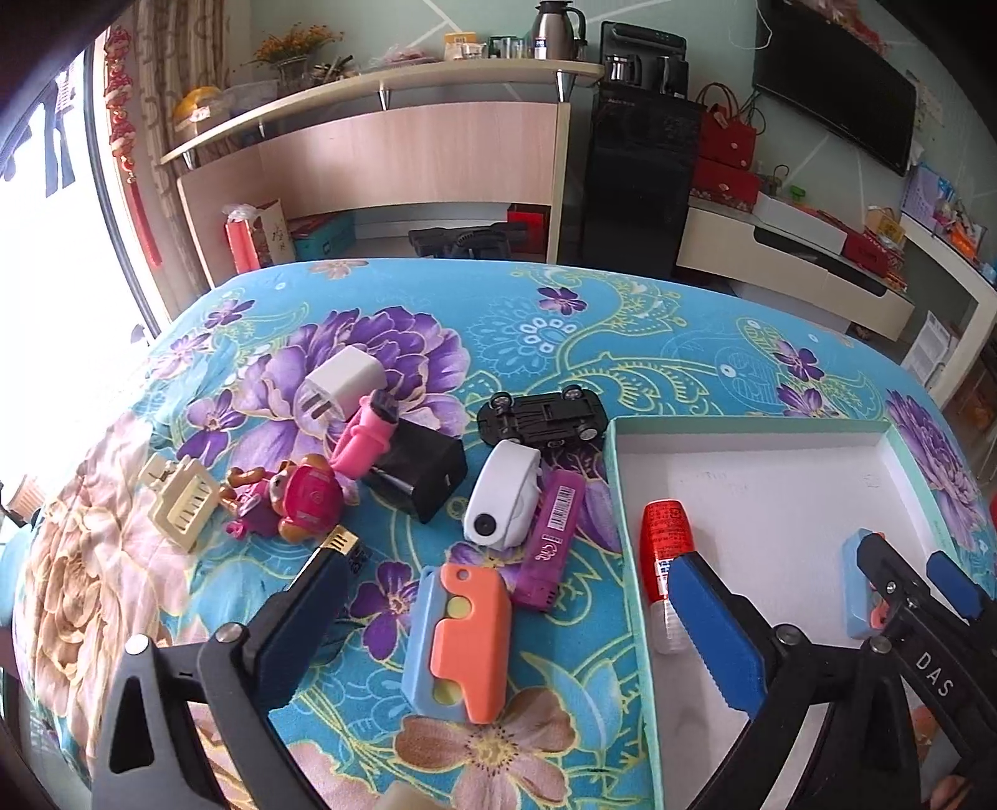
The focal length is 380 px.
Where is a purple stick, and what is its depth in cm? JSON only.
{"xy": [554, 535], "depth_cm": 18.3}
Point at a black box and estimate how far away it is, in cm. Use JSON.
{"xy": [417, 473], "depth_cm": 18.2}
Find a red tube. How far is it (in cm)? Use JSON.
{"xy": [667, 549], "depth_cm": 16.4}
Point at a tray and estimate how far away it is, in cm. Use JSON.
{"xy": [623, 523], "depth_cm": 16.5}
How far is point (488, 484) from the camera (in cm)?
16.3
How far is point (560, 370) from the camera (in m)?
0.27
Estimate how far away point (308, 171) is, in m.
1.09
